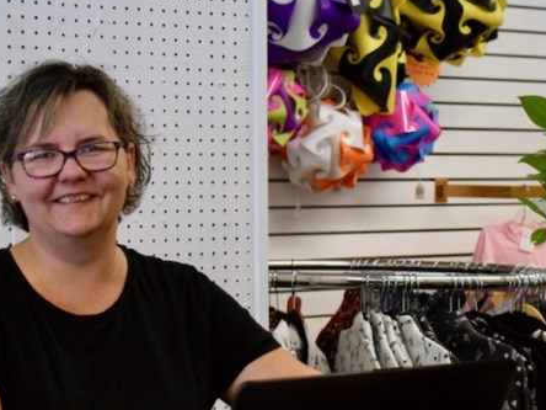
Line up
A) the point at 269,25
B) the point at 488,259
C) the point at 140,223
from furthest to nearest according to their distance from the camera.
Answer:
the point at 488,259, the point at 269,25, the point at 140,223

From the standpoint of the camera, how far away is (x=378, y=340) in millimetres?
3236

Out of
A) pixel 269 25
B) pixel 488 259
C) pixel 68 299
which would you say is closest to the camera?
pixel 68 299

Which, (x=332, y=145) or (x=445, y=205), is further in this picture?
(x=445, y=205)

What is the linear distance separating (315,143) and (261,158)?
1.25 metres

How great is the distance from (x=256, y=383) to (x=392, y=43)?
3.18 meters

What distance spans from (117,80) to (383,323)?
2.87 feet

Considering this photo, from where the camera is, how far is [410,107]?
4777 mm

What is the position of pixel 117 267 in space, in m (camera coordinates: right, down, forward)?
(-0.28, 0.11, 2.36)

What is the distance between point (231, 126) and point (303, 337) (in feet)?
1.95

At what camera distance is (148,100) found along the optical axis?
10.0 feet

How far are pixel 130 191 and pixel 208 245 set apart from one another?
605mm

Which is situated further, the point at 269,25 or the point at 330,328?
the point at 269,25

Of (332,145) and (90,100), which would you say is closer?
(90,100)

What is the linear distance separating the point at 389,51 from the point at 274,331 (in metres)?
1.47

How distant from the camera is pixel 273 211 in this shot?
191 inches

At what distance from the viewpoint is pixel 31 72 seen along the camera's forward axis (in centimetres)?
227

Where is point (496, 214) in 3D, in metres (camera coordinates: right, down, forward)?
(0.93, 0.04, 5.64)

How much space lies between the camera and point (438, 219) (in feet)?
17.7

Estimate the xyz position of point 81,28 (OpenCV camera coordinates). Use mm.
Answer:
(-418, -384, 2942)

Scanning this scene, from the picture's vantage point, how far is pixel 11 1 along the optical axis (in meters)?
2.84

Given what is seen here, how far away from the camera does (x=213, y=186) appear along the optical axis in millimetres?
3149

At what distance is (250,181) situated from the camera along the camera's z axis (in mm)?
3196
